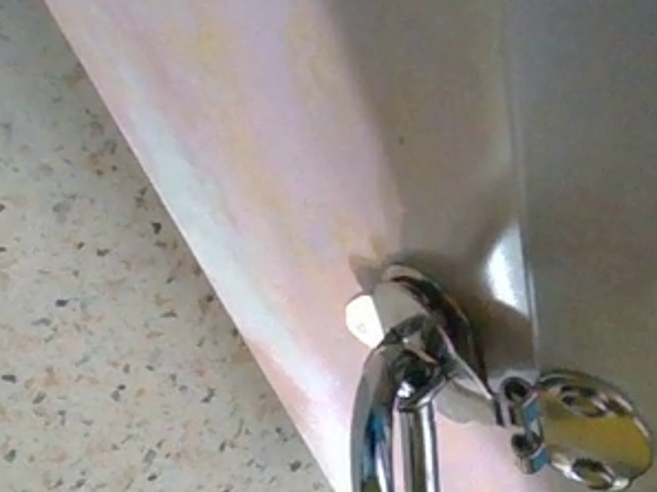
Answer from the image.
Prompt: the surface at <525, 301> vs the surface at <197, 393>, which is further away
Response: the surface at <197, 393>

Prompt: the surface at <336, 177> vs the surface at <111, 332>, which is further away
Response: the surface at <111, 332>

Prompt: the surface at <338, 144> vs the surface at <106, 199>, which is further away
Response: the surface at <106, 199>

